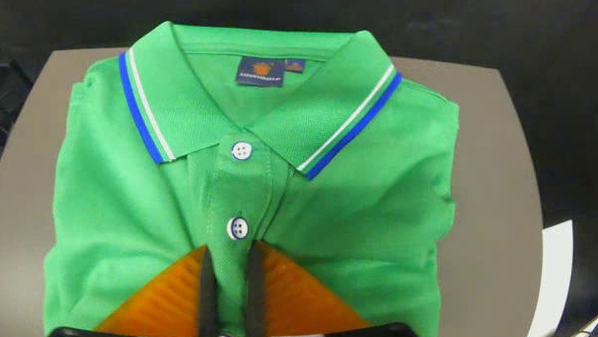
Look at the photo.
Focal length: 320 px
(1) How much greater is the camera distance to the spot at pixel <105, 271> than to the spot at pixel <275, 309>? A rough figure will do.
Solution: 3 cm
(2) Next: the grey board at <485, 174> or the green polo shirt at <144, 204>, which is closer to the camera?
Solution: the green polo shirt
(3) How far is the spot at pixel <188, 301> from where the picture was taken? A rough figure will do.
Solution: 11 cm
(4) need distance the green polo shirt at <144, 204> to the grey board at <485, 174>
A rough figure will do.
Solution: 21 cm
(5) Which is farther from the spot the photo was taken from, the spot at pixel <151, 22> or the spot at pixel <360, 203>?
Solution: the spot at pixel <151, 22>
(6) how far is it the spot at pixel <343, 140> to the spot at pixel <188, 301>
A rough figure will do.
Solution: 12 cm
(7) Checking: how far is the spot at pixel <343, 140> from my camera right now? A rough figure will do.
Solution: 18 cm
